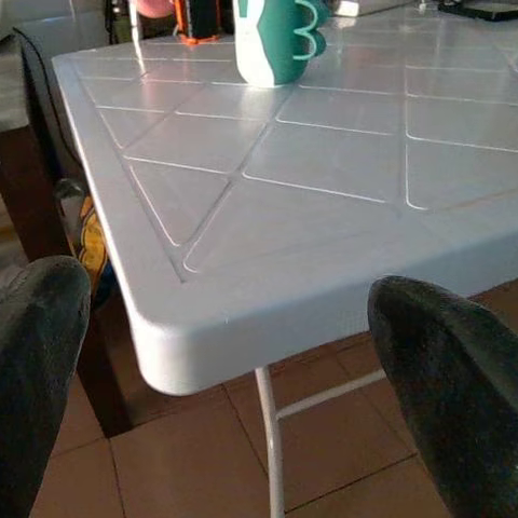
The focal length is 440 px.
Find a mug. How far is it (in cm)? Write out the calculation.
Position in the image: (278, 38)
Edges: (235, 43), (325, 43)
Size in pixels = 325 − 235 = 90 px
Actual size ≈ 9.2 cm
Depth = focal length × actual size ÷ size in pixels = 440 × 9.2 ÷ 90 = 45.0 cm
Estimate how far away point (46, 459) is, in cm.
7.8
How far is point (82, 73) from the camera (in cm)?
59.4
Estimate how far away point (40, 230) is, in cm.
59.4
